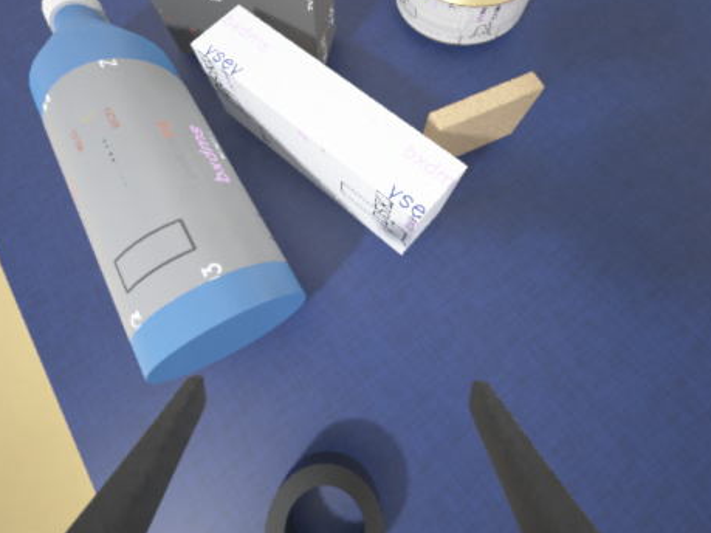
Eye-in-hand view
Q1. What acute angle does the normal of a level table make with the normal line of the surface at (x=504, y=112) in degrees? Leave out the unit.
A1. 89

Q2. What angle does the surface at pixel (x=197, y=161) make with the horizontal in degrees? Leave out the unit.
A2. 45

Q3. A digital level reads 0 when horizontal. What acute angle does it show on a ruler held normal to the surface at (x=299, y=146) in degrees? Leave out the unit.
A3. 0

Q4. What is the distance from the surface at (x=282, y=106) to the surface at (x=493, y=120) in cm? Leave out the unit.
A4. 10.7

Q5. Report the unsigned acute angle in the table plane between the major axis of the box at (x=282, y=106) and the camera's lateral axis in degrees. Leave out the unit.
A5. 41

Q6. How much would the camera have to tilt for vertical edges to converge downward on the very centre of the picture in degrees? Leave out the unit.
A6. 13

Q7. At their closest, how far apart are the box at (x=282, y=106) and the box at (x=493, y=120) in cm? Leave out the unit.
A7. 1.5

